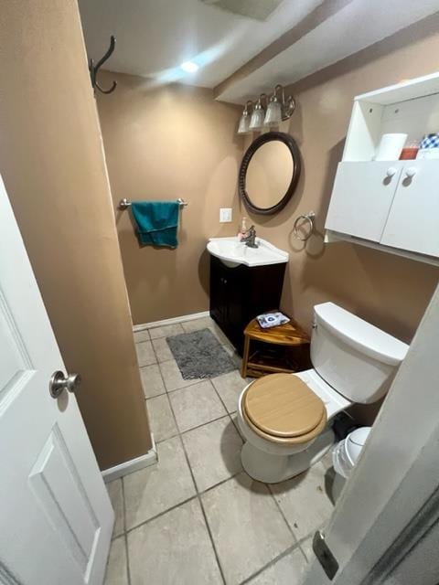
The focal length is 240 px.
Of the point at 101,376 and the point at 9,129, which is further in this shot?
the point at 101,376

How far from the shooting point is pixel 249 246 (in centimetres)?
210

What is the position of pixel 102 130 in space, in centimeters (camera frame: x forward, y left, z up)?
(173, 85, 118)

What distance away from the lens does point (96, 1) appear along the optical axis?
1021mm

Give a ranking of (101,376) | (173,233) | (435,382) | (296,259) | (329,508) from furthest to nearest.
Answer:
1. (173,233)
2. (296,259)
3. (329,508)
4. (101,376)
5. (435,382)

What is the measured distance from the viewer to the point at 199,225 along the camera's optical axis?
229cm

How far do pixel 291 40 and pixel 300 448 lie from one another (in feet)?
6.33

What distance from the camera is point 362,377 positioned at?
3.67ft

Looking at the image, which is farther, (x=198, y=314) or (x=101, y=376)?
(x=198, y=314)

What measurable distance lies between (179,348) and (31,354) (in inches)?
66.8

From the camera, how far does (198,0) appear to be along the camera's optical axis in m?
1.01

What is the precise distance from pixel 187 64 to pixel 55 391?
1.95 metres

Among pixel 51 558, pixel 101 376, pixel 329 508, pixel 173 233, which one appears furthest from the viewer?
pixel 173 233

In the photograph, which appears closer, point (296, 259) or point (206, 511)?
point (206, 511)

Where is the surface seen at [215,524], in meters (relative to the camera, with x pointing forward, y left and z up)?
(1.08, 0.02, -1.05)

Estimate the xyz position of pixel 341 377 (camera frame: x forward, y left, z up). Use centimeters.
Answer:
(121, -62, -43)

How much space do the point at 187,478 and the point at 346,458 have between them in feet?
2.59

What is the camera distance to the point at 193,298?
2.56 m

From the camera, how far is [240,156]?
85.7 inches

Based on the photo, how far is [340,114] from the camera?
1.31 meters

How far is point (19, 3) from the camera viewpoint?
0.52 meters

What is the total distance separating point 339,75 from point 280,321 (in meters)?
1.47

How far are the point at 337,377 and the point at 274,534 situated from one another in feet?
2.47
